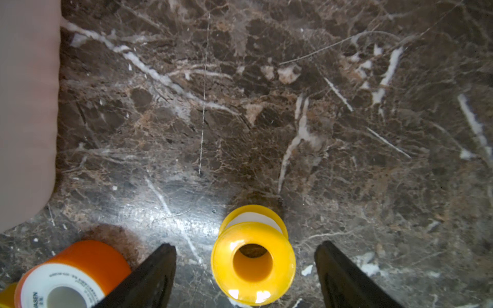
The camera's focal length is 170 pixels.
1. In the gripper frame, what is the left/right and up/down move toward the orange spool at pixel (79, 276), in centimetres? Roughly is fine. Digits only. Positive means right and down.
[-12, 4]
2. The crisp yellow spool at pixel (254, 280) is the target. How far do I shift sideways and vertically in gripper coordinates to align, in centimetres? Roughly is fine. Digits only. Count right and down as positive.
[1, 4]
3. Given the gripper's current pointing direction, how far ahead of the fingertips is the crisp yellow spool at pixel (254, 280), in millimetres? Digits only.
8
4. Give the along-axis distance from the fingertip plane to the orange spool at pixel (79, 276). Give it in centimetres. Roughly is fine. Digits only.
1
